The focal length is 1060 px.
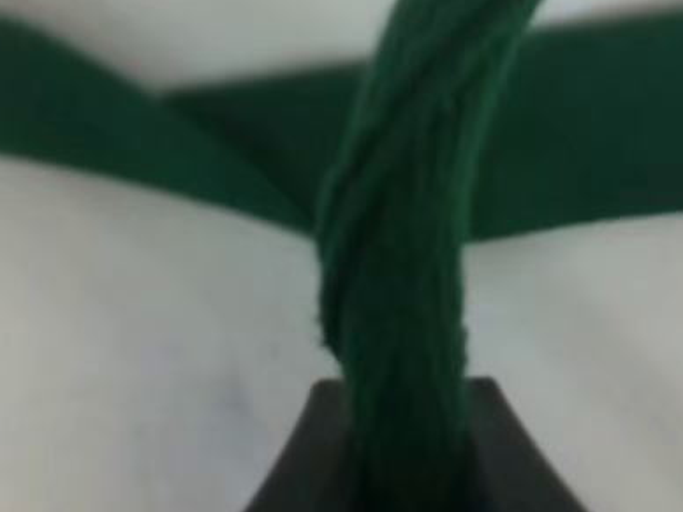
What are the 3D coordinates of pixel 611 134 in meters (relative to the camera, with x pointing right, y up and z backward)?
(0.051, 0.023, -0.200)

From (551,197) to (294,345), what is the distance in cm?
6.1

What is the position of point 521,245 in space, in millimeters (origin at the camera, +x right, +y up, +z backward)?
(36, 2, -211)

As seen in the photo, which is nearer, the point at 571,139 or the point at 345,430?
the point at 345,430

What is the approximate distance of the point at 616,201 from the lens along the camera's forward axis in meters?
0.20

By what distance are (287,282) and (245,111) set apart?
0.119 ft

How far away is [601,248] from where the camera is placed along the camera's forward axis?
211 mm

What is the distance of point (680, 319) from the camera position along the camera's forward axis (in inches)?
8.57

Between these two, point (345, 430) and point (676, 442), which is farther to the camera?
point (676, 442)

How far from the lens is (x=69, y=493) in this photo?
0.771 ft

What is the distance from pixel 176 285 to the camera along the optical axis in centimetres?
21.9

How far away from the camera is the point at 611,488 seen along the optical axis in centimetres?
23.4

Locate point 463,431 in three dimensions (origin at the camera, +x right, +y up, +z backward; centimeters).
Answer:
(1.2, -1.7, -10.6)

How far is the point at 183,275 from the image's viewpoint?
218 mm

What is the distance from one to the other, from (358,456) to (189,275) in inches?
4.73

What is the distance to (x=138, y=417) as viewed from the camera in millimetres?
229

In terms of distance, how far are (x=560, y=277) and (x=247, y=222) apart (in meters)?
0.06

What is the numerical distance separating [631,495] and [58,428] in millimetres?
123

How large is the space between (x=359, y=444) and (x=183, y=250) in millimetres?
118

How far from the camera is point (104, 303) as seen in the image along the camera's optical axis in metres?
0.22
